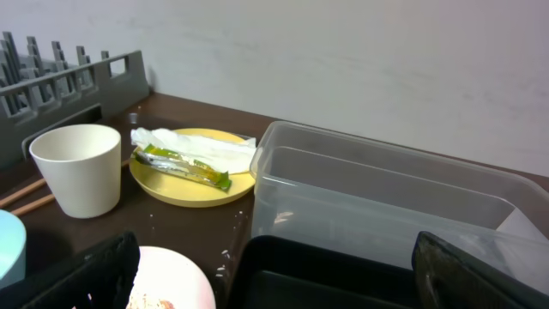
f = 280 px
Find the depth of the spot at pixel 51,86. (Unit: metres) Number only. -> 0.384
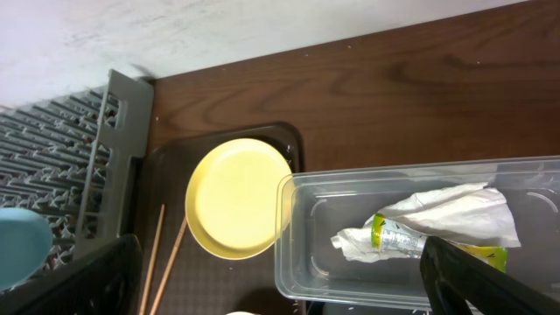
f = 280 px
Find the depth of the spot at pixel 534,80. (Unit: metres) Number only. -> 0.366
